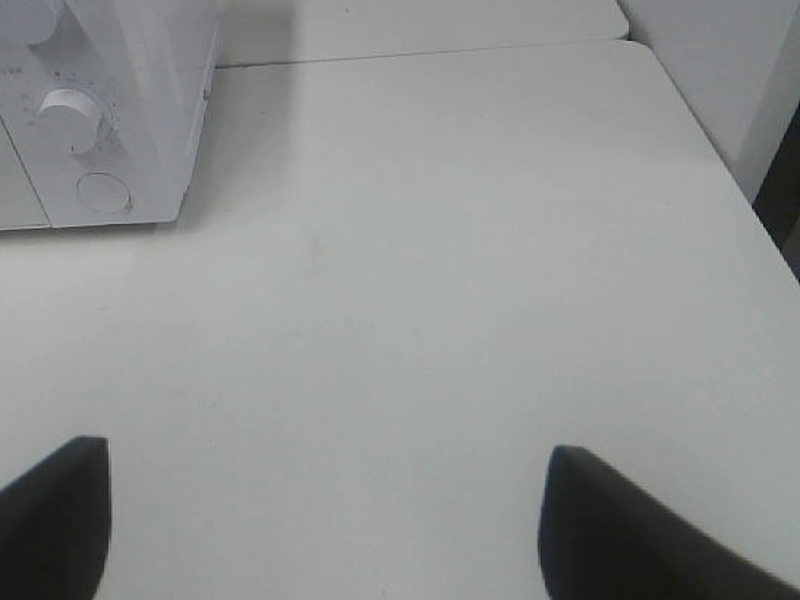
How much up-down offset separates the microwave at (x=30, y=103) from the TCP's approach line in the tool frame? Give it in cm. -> Shift 2.5 cm up to line up.
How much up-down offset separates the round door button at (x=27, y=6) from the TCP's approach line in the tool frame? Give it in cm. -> Shift 7.9 cm up to line up.
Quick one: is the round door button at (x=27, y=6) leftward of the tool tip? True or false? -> true
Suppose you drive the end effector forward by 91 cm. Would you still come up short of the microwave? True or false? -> false
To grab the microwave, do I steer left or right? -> It's left for the microwave.
